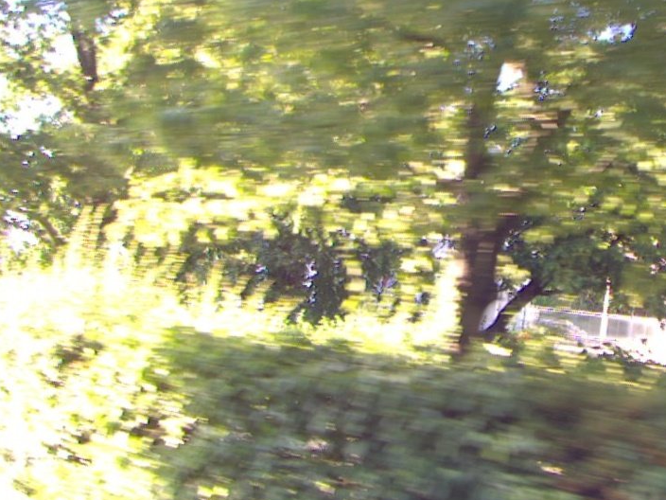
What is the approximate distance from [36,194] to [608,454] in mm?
8458

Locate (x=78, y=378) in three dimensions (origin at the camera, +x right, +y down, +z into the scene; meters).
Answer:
(-1.73, 0.86, 6.54)

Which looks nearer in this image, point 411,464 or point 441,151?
point 411,464

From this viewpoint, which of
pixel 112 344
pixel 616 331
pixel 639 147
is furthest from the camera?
pixel 616 331

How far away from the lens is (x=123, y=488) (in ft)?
17.0

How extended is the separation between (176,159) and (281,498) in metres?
1.55

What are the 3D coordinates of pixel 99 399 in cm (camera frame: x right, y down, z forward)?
(-144, 90, 591)

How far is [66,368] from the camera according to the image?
6.31 metres

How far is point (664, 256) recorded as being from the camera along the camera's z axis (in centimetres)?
1915

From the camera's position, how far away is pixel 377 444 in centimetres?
468

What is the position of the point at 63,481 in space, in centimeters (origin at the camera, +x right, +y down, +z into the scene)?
(-166, 139, 585)

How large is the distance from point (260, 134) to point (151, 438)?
8.24 ft

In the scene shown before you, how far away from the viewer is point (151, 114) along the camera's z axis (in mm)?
3987

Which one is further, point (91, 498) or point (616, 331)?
point (616, 331)

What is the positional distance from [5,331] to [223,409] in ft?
9.52

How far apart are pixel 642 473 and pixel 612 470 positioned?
114mm

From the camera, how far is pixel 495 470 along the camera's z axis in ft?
12.1

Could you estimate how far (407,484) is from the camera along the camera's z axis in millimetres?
3834

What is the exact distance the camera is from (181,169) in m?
4.41

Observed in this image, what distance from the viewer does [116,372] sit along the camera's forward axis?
5.99 metres

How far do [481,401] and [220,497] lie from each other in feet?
6.62

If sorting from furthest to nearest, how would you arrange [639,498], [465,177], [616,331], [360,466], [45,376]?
[616,331] → [45,376] → [465,177] → [360,466] → [639,498]

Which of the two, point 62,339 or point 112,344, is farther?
point 62,339
